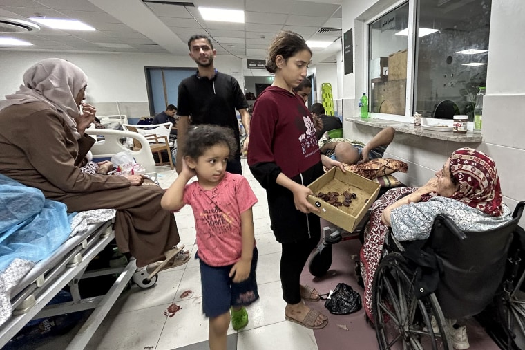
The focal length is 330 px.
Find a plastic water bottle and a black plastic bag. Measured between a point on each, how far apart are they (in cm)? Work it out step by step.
Plastic water bottle: pixel (479, 111), depth ≈ 181.7 cm
Black plastic bag: pixel (343, 300), depth ≈ 184.1 cm
Difference in the image plane ≈ 127.5 cm
Depth difference = 184.1 - 181.7 = 2.4 cm
Total distance = √(difference in the image plane² + depth difference²) = √(127.5² + 2.4²) = 127.5 cm
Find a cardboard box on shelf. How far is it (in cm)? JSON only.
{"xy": [340, 187], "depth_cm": 172.2}
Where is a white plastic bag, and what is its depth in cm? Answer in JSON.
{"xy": [126, 164], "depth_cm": 235.2}
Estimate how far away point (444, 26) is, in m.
2.34
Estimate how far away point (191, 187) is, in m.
1.41
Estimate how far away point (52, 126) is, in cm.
155.2
